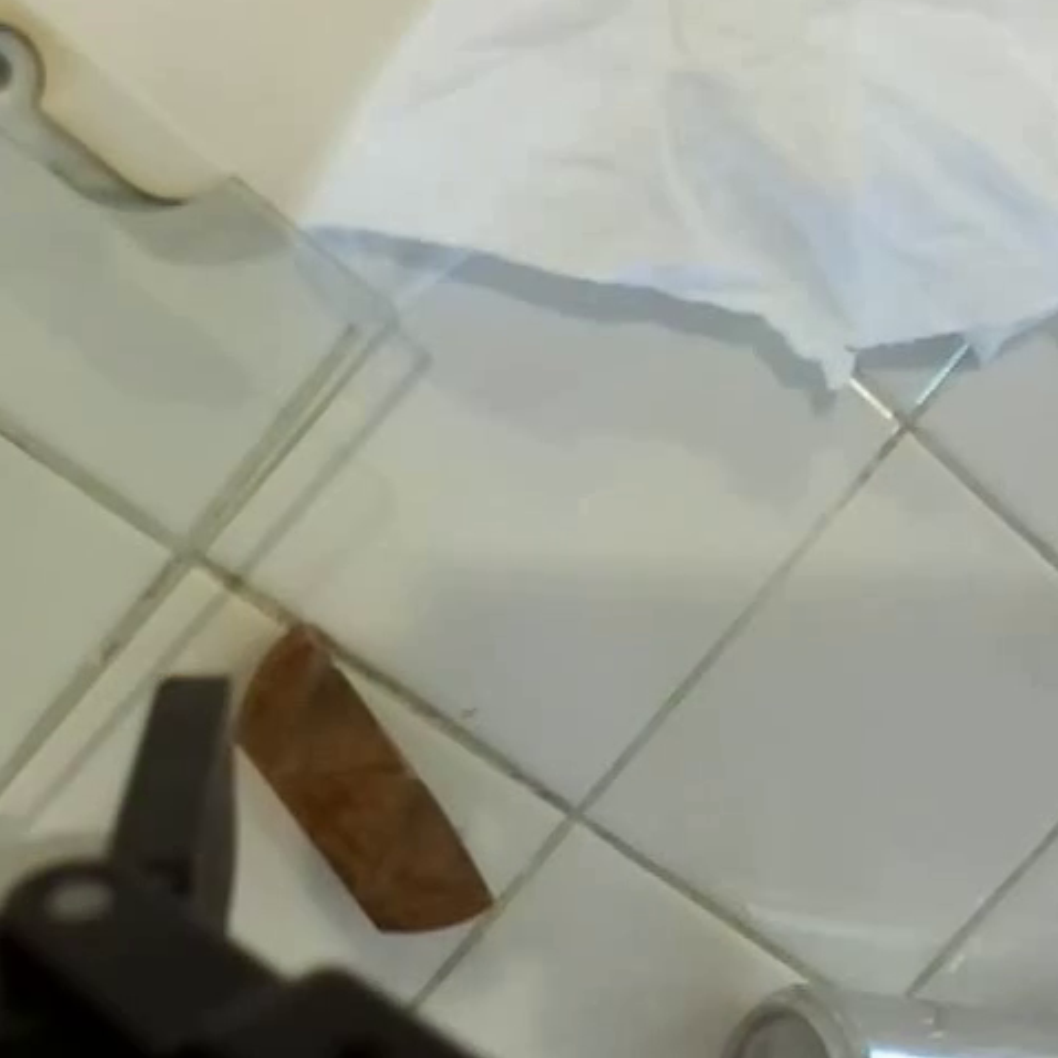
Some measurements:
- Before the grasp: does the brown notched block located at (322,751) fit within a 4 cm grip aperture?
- Yes.
